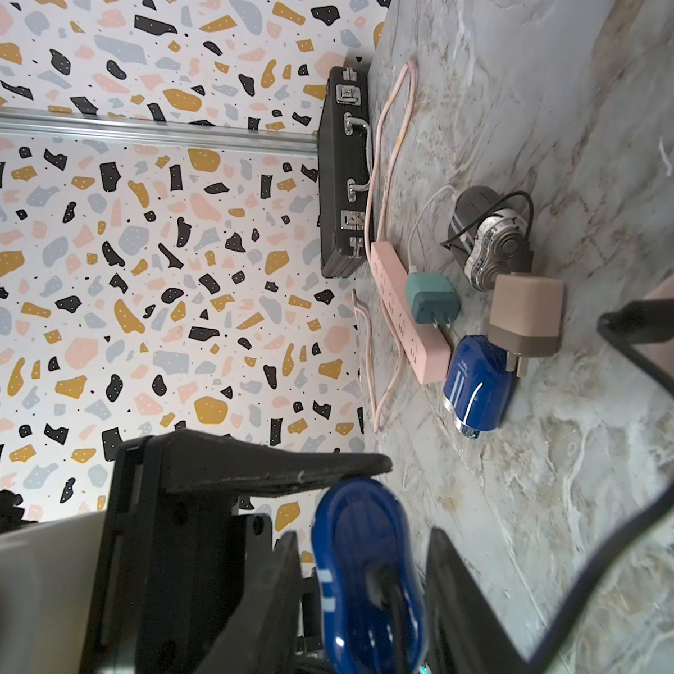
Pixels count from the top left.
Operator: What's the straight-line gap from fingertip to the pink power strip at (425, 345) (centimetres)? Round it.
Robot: Measured from the fingertips, the pink power strip at (425, 345) is 28 centimetres away.
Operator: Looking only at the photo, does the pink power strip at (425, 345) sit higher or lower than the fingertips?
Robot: The pink power strip at (425, 345) is higher in the photo.
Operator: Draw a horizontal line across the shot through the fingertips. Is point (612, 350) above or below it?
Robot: In the shot, point (612, 350) is above the fingertips.
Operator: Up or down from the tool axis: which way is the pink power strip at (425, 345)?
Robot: In the gripper's own frame, pointing straight at the pink power strip at (425, 345) requires the gripper to move down.
